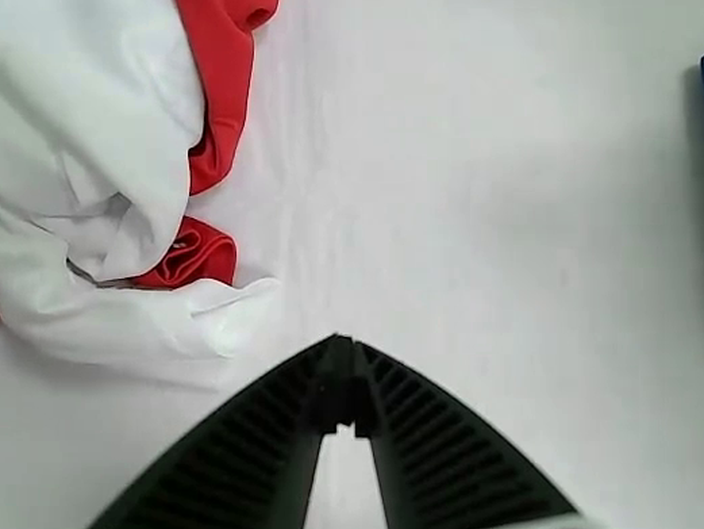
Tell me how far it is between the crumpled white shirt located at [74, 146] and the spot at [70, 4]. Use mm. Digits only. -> 60
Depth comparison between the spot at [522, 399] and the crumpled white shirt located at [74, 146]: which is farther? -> spot at [522, 399]
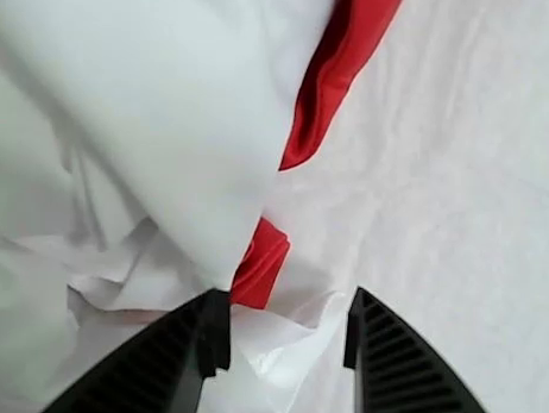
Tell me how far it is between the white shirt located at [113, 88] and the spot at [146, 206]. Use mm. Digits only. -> 22
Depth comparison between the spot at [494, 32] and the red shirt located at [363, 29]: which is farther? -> spot at [494, 32]
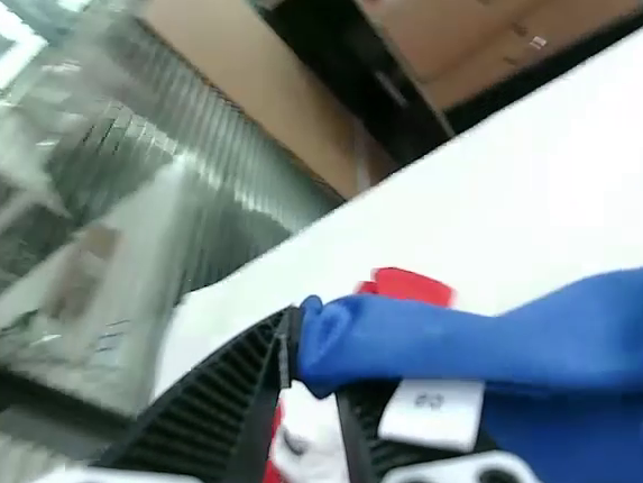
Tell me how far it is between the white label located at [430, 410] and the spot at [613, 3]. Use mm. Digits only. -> 1481
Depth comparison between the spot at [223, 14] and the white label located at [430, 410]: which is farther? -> spot at [223, 14]
